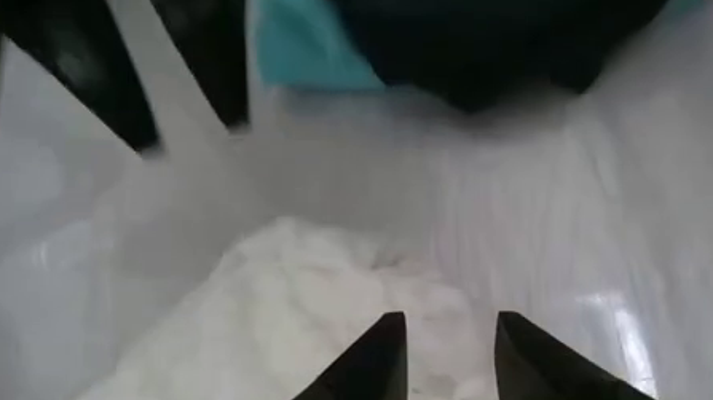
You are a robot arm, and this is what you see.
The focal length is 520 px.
Is the garment at [466, 26] left or right of the robot hand?
right
In the wrist cam view, is the garment at [466, 26] up or down from where the gripper points, and by how much?
up by 70 mm
Depth to the garment at [466, 26], please.
around 267 mm
